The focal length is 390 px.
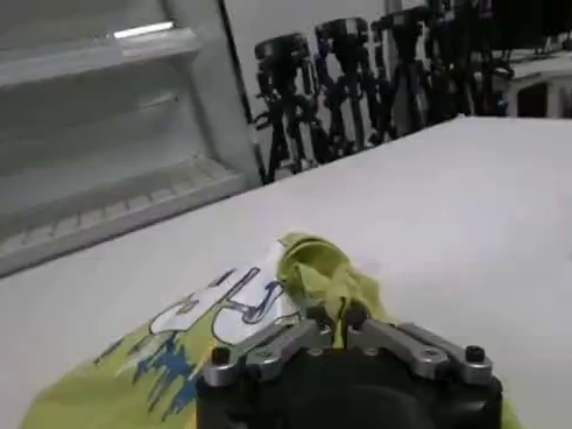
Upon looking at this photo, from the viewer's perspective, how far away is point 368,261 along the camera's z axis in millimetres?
385

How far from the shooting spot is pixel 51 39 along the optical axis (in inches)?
44.67

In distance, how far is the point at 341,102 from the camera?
1.255 meters

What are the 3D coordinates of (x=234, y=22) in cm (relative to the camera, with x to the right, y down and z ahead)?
(-19.2, -72.8, 148.1)

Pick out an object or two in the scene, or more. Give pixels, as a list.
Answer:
- T-shirt (171, 338)

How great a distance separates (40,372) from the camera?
340mm

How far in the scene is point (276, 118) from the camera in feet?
4.159

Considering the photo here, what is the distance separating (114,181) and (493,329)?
1238mm

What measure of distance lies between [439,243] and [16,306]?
0.490 m

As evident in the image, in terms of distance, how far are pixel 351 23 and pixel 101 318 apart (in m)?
1.211

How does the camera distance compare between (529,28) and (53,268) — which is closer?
(53,268)

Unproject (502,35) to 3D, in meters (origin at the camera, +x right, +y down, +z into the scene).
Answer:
(0.951, -0.785, 1.623)

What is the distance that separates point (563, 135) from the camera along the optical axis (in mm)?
605

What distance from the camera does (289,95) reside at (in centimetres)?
119.9

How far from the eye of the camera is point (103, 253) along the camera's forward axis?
0.570 meters

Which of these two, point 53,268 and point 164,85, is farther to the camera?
point 164,85

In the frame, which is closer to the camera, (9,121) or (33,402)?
(33,402)

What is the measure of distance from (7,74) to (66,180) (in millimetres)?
455
